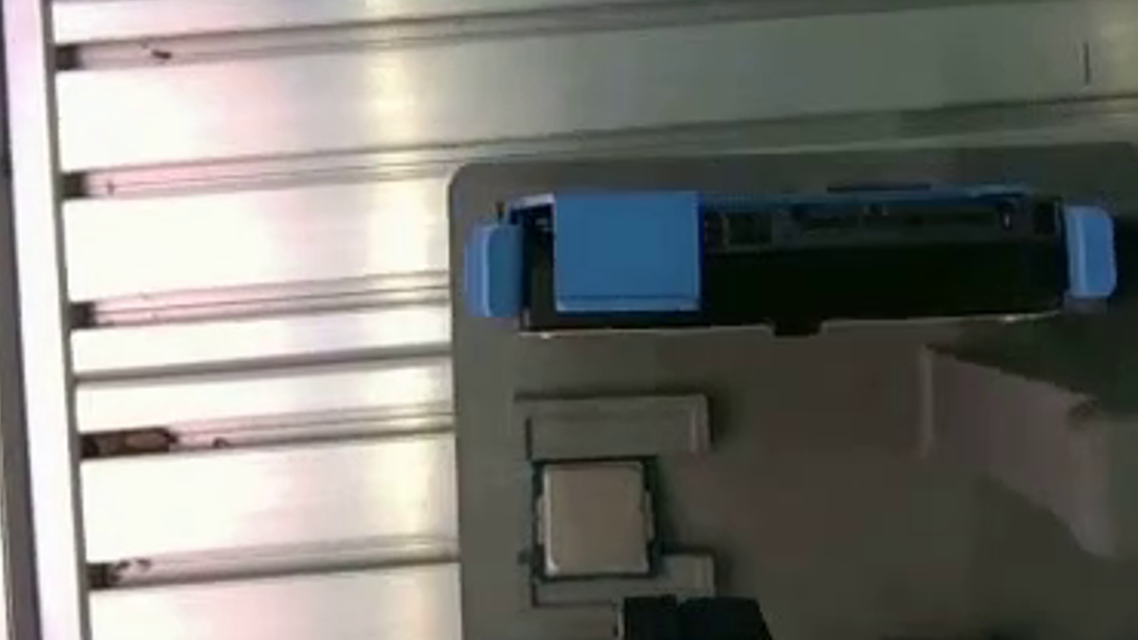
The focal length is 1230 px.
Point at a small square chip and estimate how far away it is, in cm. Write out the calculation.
Pixel: (588, 515)
Endpoints: (539, 520), (653, 520)
Size in the image = 653 − 539 = 114 px
Real size ≈ 3.3 cm
Depth = focal length × real size ÷ size in the image = 1230 × 3.3 ÷ 114 = 35.6 cm
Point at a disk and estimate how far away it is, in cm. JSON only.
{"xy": [798, 256], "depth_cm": 22.4}
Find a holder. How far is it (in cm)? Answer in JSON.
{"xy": [1044, 450], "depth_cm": 26.4}
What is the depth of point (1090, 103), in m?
0.385
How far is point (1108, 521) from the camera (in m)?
0.234
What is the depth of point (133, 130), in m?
0.378
